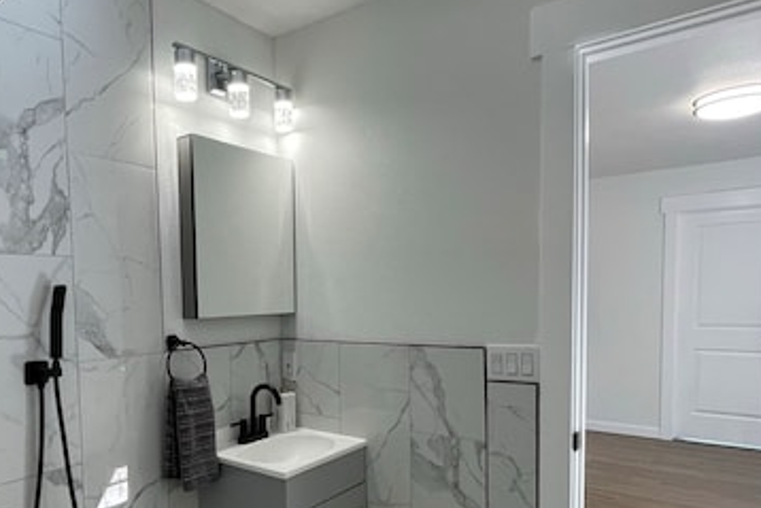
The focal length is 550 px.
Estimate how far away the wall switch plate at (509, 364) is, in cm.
180.7
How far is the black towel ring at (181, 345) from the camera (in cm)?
196.8
